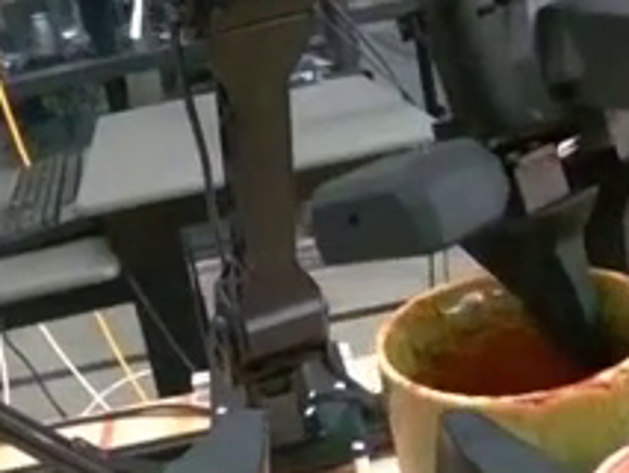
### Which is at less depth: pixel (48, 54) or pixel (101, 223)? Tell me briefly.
Pixel (101, 223) is nearer.

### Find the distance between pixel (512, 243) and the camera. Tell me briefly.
Looks like 35.5 centimeters.

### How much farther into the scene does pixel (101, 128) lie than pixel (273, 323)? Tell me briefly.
Pixel (101, 128) is farther by 98.1 centimeters.

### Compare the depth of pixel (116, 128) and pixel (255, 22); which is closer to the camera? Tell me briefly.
It looks like pixel (255, 22) is nearer.

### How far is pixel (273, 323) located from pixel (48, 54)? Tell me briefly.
I'd say 333.8 centimeters.

